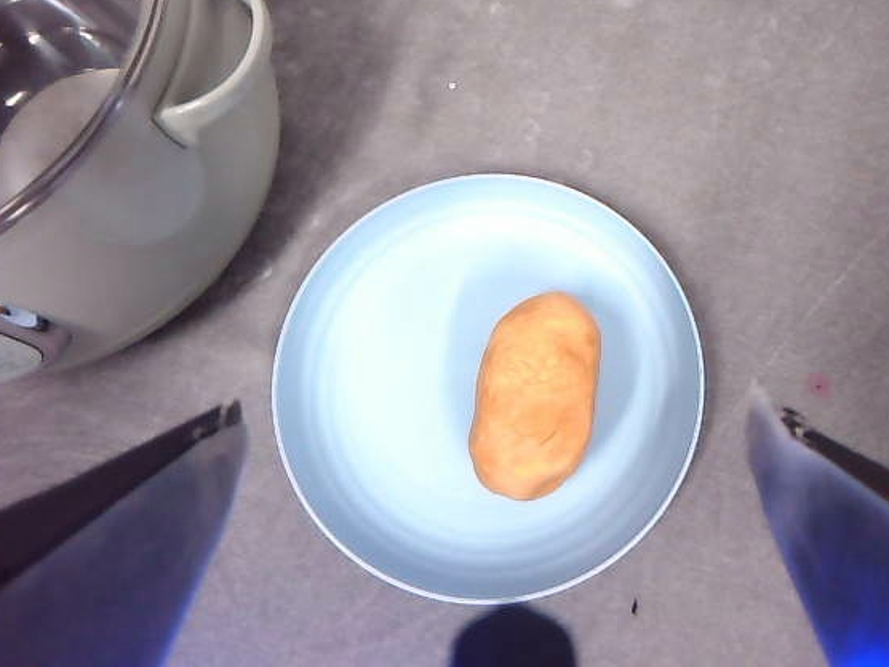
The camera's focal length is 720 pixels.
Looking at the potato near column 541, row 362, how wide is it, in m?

about 0.050 meters

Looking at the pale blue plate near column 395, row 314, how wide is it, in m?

about 0.198 meters

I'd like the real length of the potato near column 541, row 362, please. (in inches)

about 3.4 inches

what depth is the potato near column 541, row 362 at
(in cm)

about 29.9 centimeters

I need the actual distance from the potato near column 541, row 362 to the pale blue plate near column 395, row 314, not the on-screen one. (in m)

about 0.099 meters

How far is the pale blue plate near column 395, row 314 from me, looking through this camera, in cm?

about 36.6 centimeters

